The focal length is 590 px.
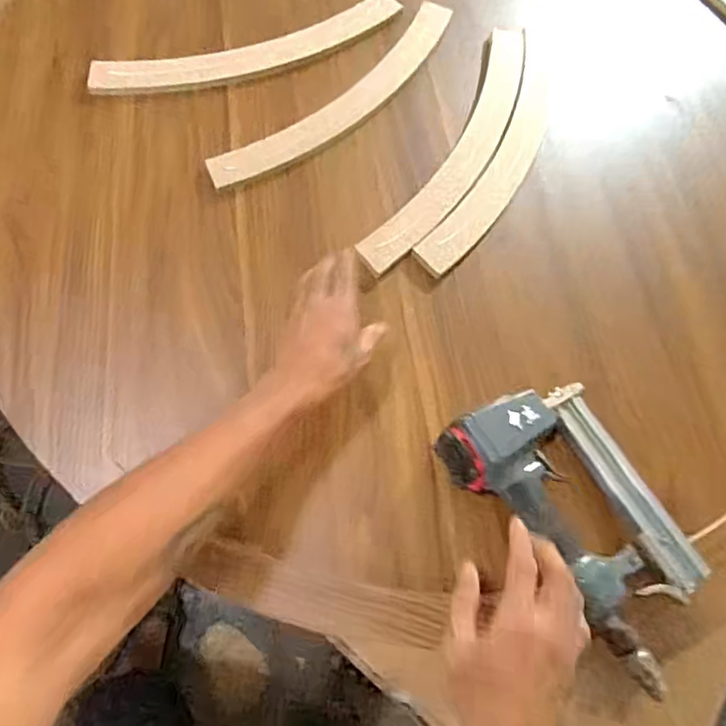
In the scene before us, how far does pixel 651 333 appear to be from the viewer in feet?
2.404

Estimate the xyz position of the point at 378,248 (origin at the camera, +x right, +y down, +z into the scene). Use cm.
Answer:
(1.7, -13.6, 68.5)

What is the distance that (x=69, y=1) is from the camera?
2.514 ft

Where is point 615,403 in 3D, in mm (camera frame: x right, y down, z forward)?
(282, 43, 695)

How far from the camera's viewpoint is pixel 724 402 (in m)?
0.705

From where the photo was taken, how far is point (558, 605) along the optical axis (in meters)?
0.459

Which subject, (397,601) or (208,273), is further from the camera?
(208,273)

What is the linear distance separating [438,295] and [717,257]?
0.382 metres

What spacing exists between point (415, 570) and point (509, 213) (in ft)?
1.413

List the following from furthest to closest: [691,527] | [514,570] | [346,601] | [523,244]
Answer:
[523,244] > [691,527] > [346,601] > [514,570]

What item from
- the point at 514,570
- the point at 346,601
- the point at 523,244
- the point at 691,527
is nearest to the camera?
the point at 514,570

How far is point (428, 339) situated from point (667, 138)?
49.5cm

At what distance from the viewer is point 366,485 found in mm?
605

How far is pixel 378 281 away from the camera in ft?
2.209

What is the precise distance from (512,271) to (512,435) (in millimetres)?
229

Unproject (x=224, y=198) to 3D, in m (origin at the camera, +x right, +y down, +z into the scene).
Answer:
(-0.170, -0.202, 0.690)

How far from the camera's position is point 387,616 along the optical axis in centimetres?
57.4

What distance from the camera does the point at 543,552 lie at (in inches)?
18.93

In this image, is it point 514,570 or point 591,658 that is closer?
point 514,570

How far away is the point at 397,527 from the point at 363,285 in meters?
0.262

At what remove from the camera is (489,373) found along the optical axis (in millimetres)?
680

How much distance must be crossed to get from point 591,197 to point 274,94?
440 millimetres

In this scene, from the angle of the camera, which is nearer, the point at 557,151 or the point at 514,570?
the point at 514,570
